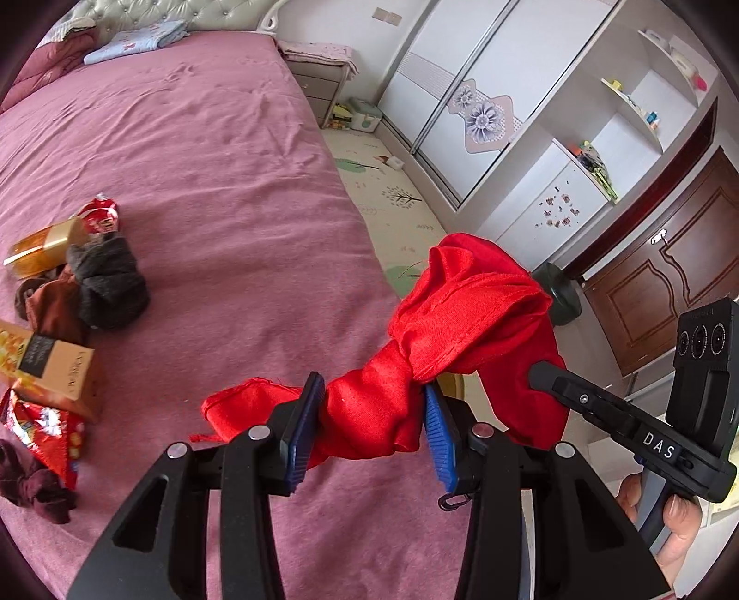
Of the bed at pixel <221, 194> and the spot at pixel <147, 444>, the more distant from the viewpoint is the bed at pixel <221, 194>.
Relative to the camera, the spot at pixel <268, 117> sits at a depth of 14.8 in.
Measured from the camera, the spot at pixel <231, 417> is 4.3 in away.
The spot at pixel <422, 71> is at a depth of 50.2 in.
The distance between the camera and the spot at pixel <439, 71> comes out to 46.6 in.
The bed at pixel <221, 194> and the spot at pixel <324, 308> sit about 6.6 in from each other.
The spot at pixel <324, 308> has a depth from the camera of 9.2 in.
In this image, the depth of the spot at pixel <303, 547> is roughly 4.8 in.
